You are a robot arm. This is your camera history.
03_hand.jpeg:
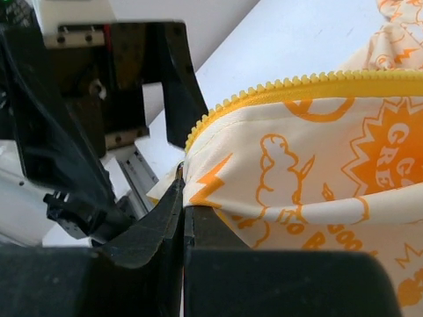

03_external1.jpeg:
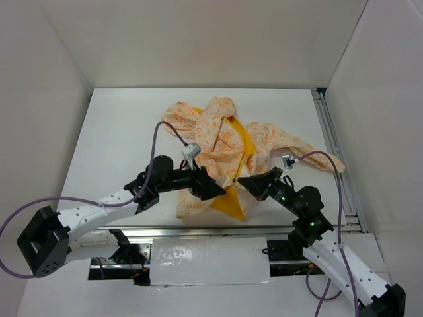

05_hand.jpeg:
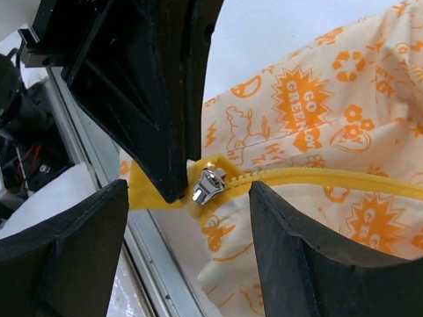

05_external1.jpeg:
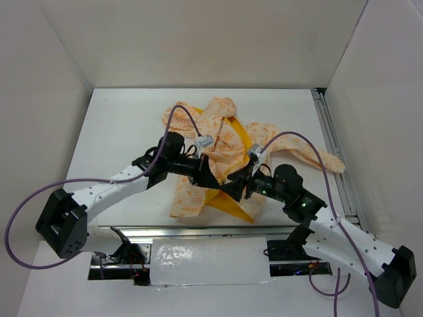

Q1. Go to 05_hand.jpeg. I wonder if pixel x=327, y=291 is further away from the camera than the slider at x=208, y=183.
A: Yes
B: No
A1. B: No

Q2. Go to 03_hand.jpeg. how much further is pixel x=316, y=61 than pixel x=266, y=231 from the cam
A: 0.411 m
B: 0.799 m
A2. A: 0.411 m

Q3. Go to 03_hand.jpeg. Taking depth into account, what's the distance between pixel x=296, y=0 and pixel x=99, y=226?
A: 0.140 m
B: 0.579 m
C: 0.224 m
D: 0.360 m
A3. B: 0.579 m

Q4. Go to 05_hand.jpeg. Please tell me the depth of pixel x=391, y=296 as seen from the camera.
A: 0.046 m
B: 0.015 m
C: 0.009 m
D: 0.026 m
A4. A: 0.046 m

